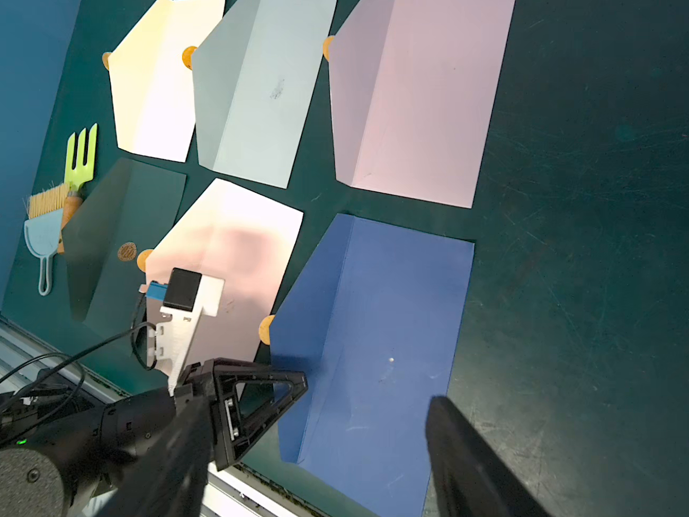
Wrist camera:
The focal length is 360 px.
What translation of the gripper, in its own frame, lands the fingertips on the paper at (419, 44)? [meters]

0.101 m to the right, then 0.074 m up, then 0.321 m forward.

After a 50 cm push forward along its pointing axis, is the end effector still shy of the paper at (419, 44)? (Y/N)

N.

